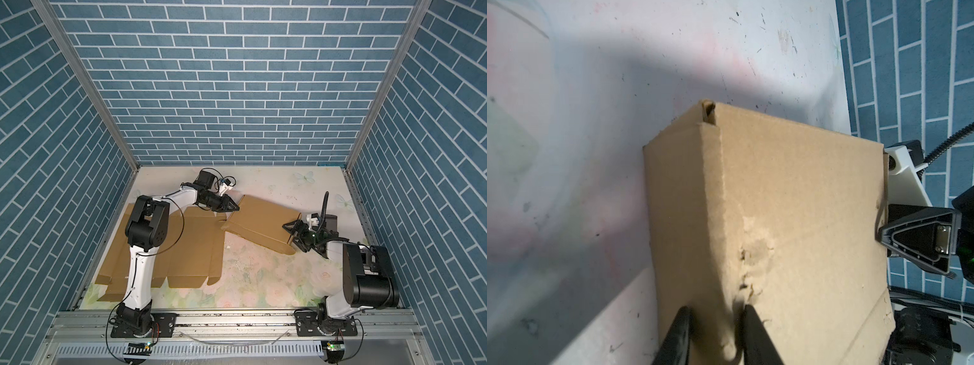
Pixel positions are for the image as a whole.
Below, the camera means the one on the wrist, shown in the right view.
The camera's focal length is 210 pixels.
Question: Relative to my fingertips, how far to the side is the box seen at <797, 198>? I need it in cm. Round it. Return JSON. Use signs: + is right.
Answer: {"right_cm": 5}

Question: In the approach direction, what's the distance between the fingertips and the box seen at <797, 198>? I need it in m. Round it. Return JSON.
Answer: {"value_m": 0.05}

